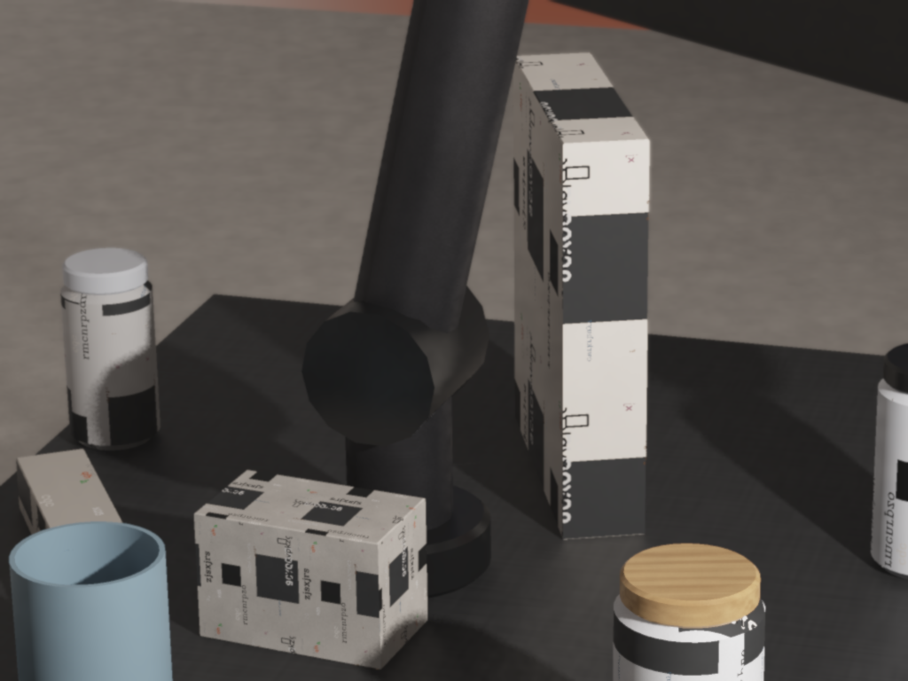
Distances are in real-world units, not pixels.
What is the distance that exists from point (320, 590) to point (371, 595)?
3.2 cm

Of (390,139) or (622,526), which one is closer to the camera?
(390,139)

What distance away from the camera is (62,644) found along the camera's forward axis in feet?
4.875

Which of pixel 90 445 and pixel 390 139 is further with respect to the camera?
pixel 90 445

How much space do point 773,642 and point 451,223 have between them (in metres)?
0.305

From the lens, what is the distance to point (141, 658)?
59.11 inches

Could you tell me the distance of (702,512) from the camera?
69.97 inches

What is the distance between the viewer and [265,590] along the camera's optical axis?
5.229ft

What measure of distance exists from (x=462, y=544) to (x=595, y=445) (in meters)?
0.115

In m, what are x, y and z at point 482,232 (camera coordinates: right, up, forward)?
(0.049, 0.184, 4.752)

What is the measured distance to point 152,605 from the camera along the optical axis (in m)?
1.499

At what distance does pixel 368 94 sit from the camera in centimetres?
557.6

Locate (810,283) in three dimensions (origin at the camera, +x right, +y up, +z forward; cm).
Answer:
(57.5, 9.2, 449.0)

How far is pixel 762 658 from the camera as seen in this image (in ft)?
4.551

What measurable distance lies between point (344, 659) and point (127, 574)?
13.5 cm

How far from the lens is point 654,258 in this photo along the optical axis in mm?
4615

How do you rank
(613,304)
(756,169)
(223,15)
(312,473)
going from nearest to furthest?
1. (613,304)
2. (312,473)
3. (756,169)
4. (223,15)
